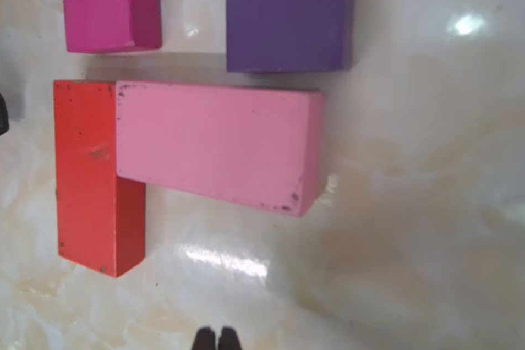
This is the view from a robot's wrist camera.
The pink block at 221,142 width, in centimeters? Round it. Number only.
3

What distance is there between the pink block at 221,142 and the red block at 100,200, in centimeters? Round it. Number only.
5

